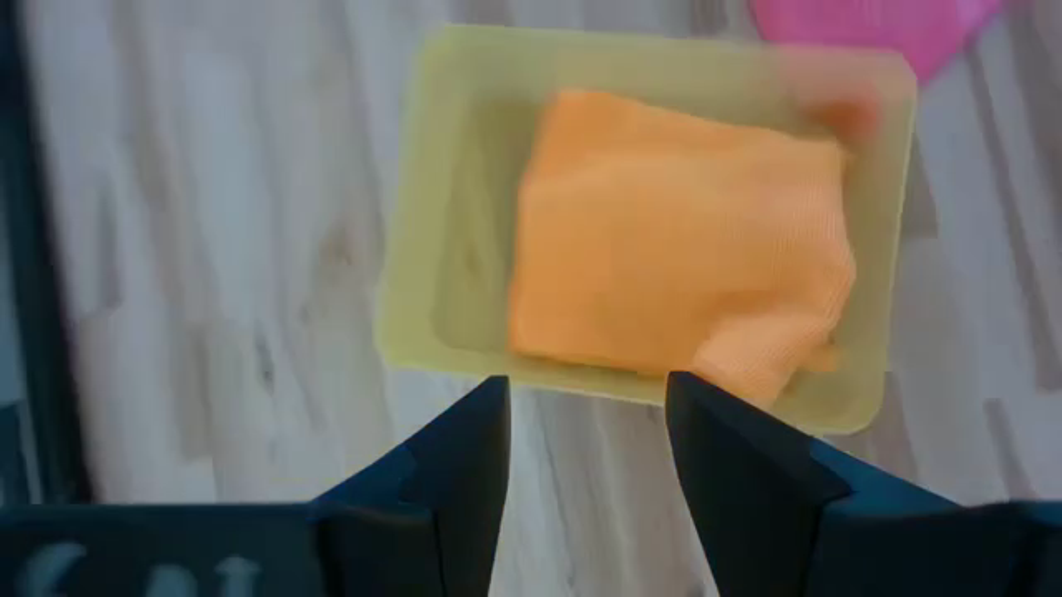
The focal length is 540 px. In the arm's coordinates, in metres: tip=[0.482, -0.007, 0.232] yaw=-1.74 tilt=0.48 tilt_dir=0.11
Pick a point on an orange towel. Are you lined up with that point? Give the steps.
Orange towel: at (684, 271)
Where the gripper would land: (606, 376)
Error right in the picture ≈ 0.043 m
Error up in the picture ≈ 0.057 m
Picture right, in the arm's axes = (cos(yaw), sin(yaw)) = (cos(-1.74), sin(-1.74)) = (-0.168, -0.986)
Picture up, in the arm's axes = (-sin(yaw), cos(yaw)) = (0.986, -0.168)
Move = error right × picture right + error up × picture up = 0.043 × (-0.168, -0.986) + 0.057 × (0.986, -0.168) = (0.049, -0.052) m
New position = tip + move = (0.482, -0.007) + (0.049, -0.052) = (0.531, -0.059) m
Length of the move = √(0.049² + (-0.052)²) = 0.071 m
Lined up (within 0.02 m)? 0.071 ≥ 0.02, so no
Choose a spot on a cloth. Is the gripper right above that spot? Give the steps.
Cloth: at (923, 27)
Where the gripper would land: (606, 376)
Error right in the picture ≈ 0.188 m
Error up in the picture ≈ 0.204 m
Picture right, in the arm's axes = (cos(yaw), sin(yaw)) = (cos(-1.74), sin(-1.74)) = (-0.168, -0.986)
Picture up, in the arm's axes = (-sin(yaw), cos(yaw)) = (0.986, -0.168)
Move = error right × picture right + error up × picture up = 0.188 × (-0.168, -0.986) + 0.204 × (0.986, -0.168) = (0.170, -0.220) m
New position = tip + move = (0.482, -0.007) + (0.170, -0.220) = (0.652, -0.227) m
Length of the move = √(0.170² + (-0.220)²) = 0.278 m
Lined up (within 0.02 m)? 0.278 ≥ 0.02, so no
